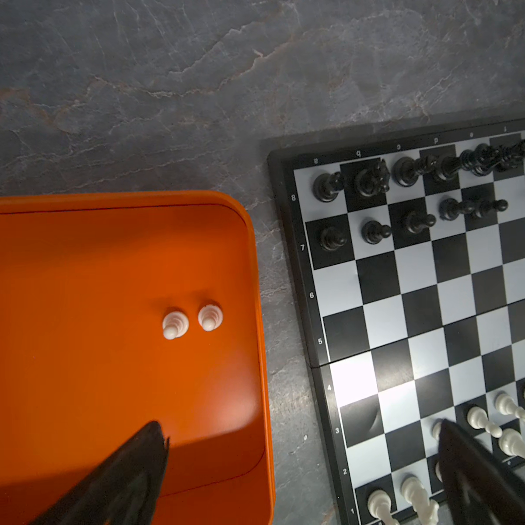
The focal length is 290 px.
What's the camera depth reading for the orange tray located at 33,363? -> 17.8 cm
Gripper pointing at the square located at 377,279 with under 3 cm of offset from its axis? (yes/no) -> no
Distance between end-effector fingertips and the board located at 447,316? -> 17.8 cm
